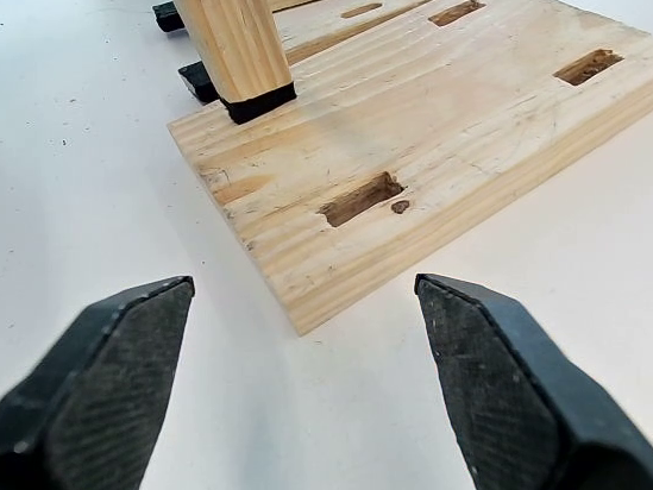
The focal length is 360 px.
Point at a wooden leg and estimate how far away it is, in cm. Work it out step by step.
Position in the image: (224, 11)
Edge pixels: (199, 51), (273, 18)
Apparent size = √((273 - 199)² + (51 - 18)²) = 81 px
Real size ≈ 3.7 cm
Distance = focal length · real size / apparent size = 360 · 3.7 / 81 = 16.4 cm
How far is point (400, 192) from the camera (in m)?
0.144
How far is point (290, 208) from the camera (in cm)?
14.7
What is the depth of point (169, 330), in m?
0.088
